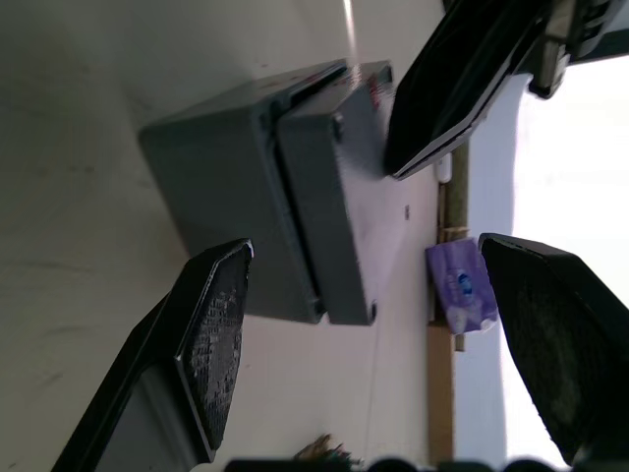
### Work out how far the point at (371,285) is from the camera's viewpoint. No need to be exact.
Looks like 120mm.

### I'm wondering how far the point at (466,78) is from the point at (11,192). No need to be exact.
Around 127mm, point to point.

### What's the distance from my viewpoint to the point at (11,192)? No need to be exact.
About 81mm from the camera.

